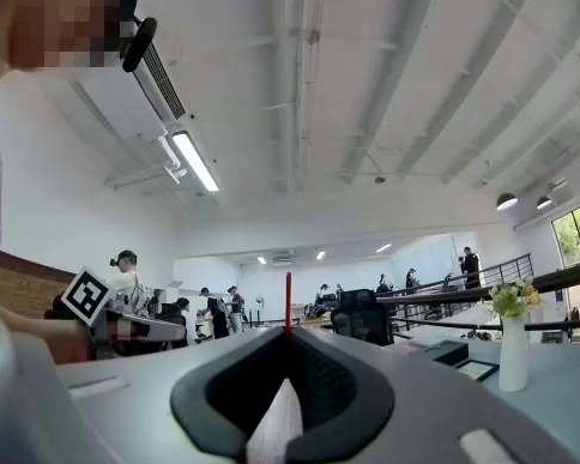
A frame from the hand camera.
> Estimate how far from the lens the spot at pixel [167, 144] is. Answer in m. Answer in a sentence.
The depth is 1.74 m.
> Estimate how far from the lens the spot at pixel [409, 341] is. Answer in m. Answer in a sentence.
The depth is 0.97 m.
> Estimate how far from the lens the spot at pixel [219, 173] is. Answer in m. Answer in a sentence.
The depth is 3.19 m.
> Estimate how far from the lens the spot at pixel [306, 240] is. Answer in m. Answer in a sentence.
The depth is 3.66 m.
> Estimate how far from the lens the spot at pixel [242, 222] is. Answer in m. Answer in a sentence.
The depth is 3.80 m.
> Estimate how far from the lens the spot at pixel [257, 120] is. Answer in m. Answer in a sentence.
The depth is 2.38 m.
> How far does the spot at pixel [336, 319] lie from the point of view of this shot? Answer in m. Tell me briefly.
Around 1.42 m.
